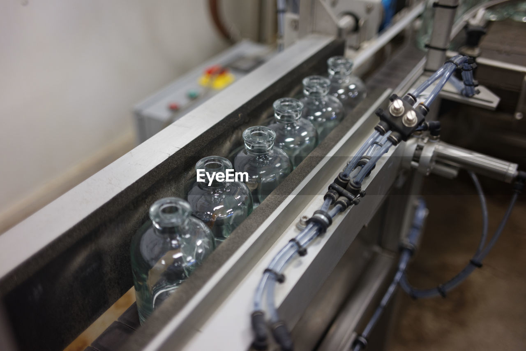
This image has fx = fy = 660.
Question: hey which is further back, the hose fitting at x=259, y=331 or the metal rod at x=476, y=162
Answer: The metal rod is farther.

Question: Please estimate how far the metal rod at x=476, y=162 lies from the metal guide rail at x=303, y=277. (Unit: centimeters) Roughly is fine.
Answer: About 38 cm, straight-line.

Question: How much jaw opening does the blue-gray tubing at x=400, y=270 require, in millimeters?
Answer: My estimate is 13 mm.

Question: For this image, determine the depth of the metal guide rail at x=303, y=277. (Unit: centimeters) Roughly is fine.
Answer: 73 cm from the camera.

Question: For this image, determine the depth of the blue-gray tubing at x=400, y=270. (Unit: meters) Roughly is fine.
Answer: About 1.26 m from the camera.

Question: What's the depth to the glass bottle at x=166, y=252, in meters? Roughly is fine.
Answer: Roughly 0.72 m from the viewpoint.

